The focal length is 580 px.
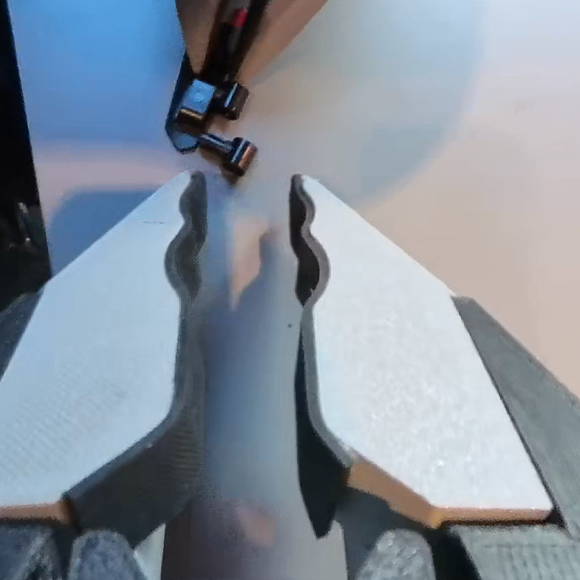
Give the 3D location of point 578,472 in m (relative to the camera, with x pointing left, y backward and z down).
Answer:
(-0.033, -0.073, 0.021)

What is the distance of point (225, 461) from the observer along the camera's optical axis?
0.148 m

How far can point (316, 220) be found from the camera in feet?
0.375

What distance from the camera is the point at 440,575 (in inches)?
2.69

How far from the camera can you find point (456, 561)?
0.216ft

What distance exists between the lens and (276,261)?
157mm

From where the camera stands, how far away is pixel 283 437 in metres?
0.151

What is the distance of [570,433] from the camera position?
7.7cm

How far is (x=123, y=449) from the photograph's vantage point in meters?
0.070

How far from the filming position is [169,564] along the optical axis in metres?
0.143
